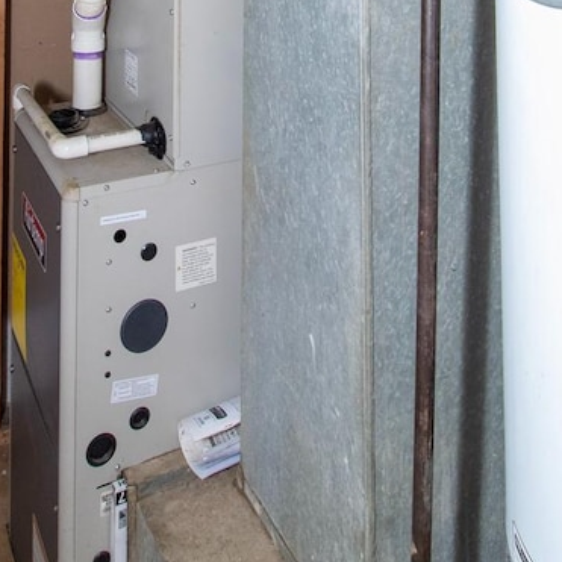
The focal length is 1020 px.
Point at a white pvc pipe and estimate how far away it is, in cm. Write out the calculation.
Position in the image: (70, 141)
Endpoints: (14, 109), (141, 146)
Size in the image = √((141 - 14)² + (146 - 109)²) = 132 px
Real size ≈ 22.3 cm
Distance = focal length × real size / size in the image = 1020 × 22.3 / 132 = 172.3 cm
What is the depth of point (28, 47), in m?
2.383
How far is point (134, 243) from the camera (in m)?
1.623
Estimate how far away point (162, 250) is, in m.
1.653
